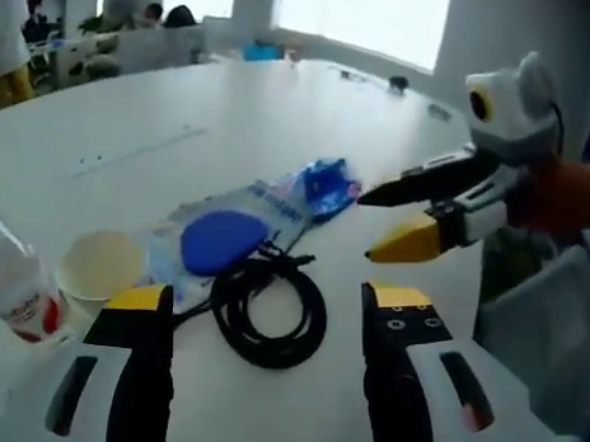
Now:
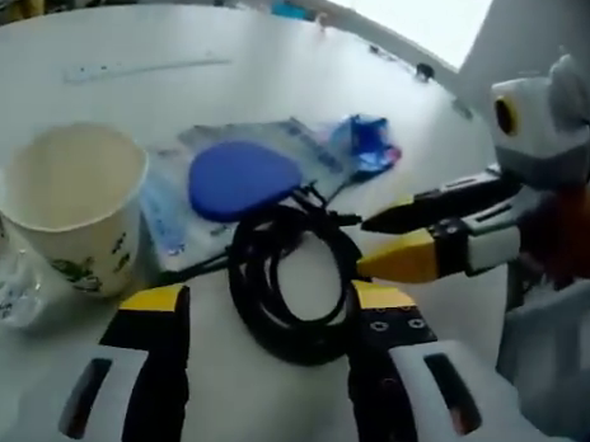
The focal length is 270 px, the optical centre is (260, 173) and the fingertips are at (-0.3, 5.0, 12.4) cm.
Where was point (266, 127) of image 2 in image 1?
[237, 194]
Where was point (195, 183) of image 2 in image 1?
[185, 250]
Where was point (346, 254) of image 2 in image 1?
[305, 287]
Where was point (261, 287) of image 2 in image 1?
[237, 318]
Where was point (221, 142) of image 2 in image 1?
[203, 214]
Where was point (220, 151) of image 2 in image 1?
[202, 222]
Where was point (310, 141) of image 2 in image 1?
[274, 199]
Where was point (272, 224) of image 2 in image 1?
[243, 273]
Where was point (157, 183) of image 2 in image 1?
[157, 255]
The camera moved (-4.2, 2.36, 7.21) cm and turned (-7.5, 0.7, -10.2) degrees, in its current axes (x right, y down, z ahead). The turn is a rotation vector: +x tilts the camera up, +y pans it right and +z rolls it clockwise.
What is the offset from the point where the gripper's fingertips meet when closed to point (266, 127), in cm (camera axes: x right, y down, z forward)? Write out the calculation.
In image 1: (237, 194)
Lens distortion: small
Without the rotation = (237, 194) rotated by (7.5, -0.7, 10.2) degrees = (233, 154)
Disparity in x = 233 - 266 = -33 px
Pixels from centre = 233 - 260 = -27 px
Depth = (focal length * move right - pixels from centre * move ahead) / disparity = (270 * (-4.2) - (-27) * 7.21) / (-33) = (-1134 - (-194.67)) / (-33) = -939.33 / (-33) = 28.5 cm
Right of the camera = (x - centre x) * depth / focal length = (266 - 260) * 28.5 / 270 = 0.6 cm
Down from the camera = (y - centre y) * depth / focal length = (127 - 173) * 28.5 / 270 = -4.9 cm
From the fingertips = (right, down, depth) - fingertips = (0.6, -4.9, 28.5) - (-0.3, 5.0, 12.4) = (0.9, -9.9, 16.1) cm
Would closing now pinch that exact spot? no
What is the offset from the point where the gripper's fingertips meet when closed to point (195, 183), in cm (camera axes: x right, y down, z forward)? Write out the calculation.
In image 1: (185, 250)
Lens distortion: too large to triangulate
Depth: about 20.3 cm
Right of the camera = (x - centre x) * depth / focal length = (195 - 260) * 20.3 / 270 = -4.9 cm
Down from the camera = (y - centre y) * depth / focal length = (183 - 173) * 20.3 / 270 = 0.8 cm
From the fingertips = (right, down, depth) - fingertips = (-4.9, 0.8, 20.3) - (-0.3, 5.0, 12.4) = (-4.6, -4.2, 7.9) cm
Would closing now pinch that exact spot? no
